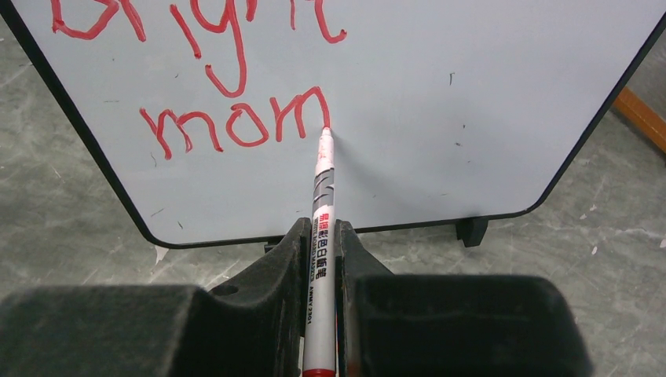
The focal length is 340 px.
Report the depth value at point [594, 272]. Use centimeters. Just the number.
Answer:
30.5
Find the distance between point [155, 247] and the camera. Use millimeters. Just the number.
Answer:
266
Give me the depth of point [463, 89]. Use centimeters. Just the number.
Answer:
18.4
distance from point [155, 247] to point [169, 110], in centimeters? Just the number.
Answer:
14.1
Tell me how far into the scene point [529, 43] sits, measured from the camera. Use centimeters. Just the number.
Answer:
16.9
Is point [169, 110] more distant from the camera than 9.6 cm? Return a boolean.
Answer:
True
